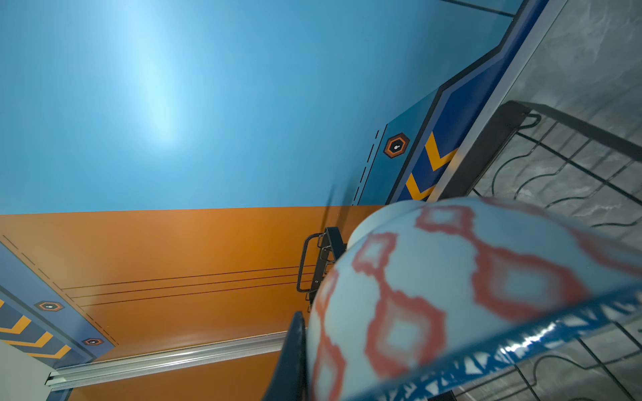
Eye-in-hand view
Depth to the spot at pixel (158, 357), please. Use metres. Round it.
That's 0.72 metres.
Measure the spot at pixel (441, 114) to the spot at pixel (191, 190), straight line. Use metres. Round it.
Somewhere around 0.43 metres.
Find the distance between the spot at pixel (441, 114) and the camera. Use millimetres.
372 millimetres or so.
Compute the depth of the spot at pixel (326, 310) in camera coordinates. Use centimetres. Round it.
7 centimetres, roughly.
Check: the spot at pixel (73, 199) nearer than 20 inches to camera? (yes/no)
Yes
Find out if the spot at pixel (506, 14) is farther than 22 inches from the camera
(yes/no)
No
